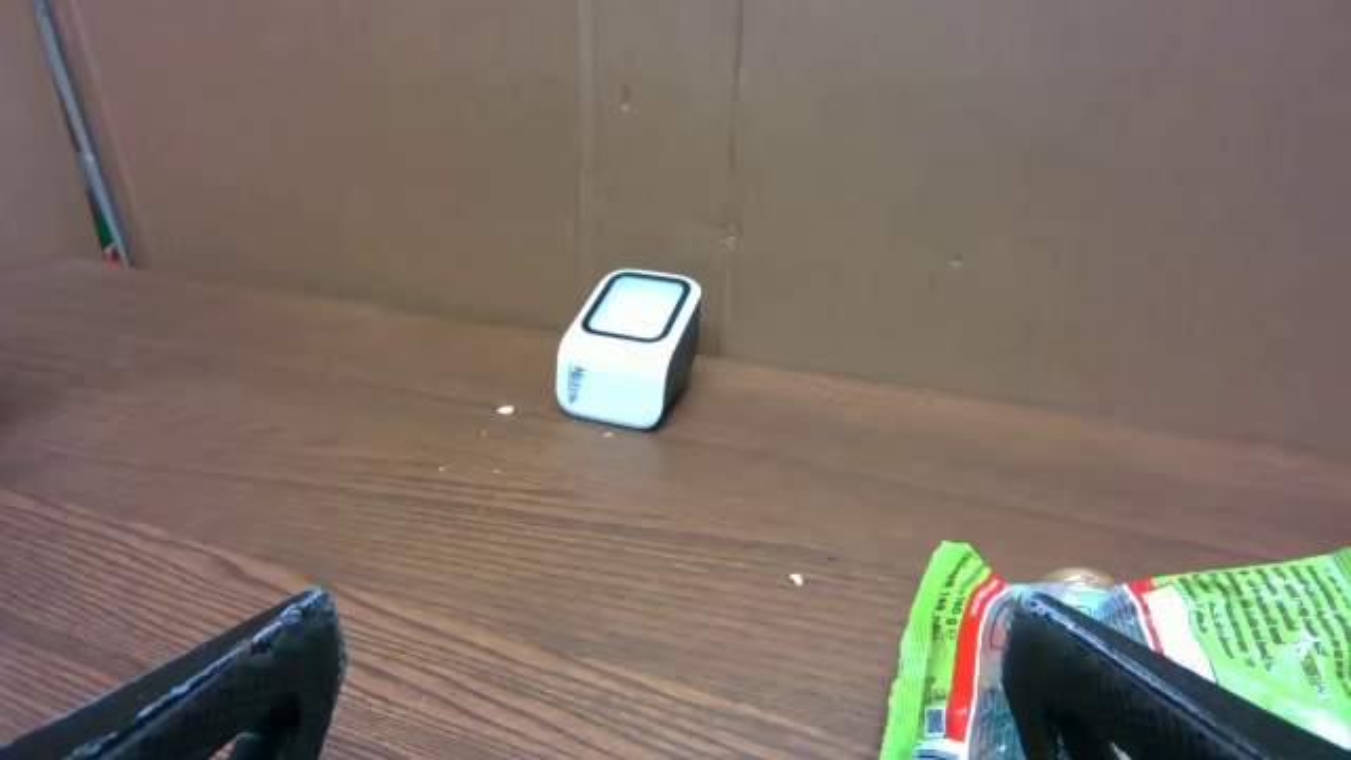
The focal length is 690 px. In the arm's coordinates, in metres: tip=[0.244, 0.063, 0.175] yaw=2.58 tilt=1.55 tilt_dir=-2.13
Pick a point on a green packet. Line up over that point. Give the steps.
Green packet: at (1250, 623)
Going straight down, the gripper lands: below the image
Gap right in the image ≈ 0.204 m
Gap up in the image ≈ 0.107 m
Image right, in the arm's axes = (cos(yaw), sin(yaw)) = (cos(2.58), sin(2.58)) = (-0.846, 0.533)
Image up, in the arm's axes = (-sin(yaw), cos(yaw)) = (-0.533, -0.846)
Move = gap right * image right + gap up * image up = 0.204 * (-0.846, 0.533) + 0.107 * (-0.533, -0.846) = (-0.230, 0.018) m
New position = tip + move = (0.244, 0.063) + (-0.230, 0.018) = (0.014, 0.081) m
Length of the move = sqrt((-0.230)^2 + 0.018^2) = 0.231 m
Already lined up (within 0.02 m)? 0.231 >= 0.02, so no
